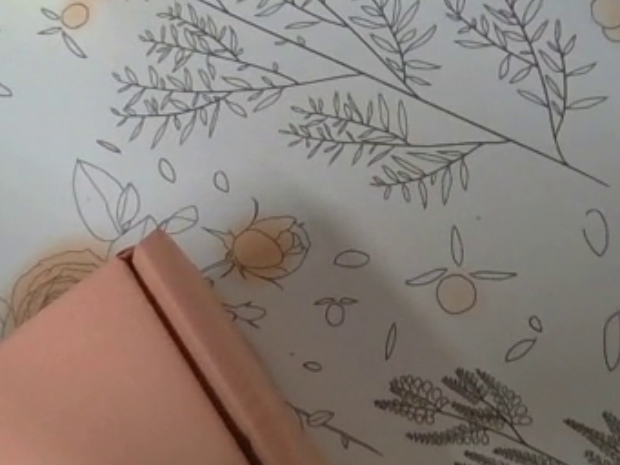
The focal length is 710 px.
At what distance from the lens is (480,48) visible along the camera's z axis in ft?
0.595

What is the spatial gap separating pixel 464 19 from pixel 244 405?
0.113 meters

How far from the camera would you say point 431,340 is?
6.53 inches

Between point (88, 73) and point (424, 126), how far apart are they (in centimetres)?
9.4

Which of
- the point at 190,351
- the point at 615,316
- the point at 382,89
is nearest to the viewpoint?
the point at 190,351

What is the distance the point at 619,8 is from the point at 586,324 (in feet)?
0.250

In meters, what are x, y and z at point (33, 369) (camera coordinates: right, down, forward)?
(-0.055, 0.027, 0.135)

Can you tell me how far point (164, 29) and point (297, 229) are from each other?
0.228 feet

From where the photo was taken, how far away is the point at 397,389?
0.164 meters

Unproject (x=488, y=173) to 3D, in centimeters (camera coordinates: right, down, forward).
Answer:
(4.2, -1.4, 17.3)

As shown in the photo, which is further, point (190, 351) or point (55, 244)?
point (55, 244)

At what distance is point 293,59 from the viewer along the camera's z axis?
0.622 feet

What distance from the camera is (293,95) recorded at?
0.613ft

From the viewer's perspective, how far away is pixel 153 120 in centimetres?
19.2

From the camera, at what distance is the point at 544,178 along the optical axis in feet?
0.560

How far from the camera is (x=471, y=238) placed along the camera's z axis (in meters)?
0.170

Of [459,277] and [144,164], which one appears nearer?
[459,277]

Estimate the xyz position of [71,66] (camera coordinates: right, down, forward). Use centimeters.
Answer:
(-6.8, -4.7, 20.1)

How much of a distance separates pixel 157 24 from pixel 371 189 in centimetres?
7.8

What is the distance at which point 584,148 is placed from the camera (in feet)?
0.561

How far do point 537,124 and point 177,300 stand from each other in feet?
0.316

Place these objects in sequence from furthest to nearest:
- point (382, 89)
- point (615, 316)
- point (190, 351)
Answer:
1. point (382, 89)
2. point (615, 316)
3. point (190, 351)
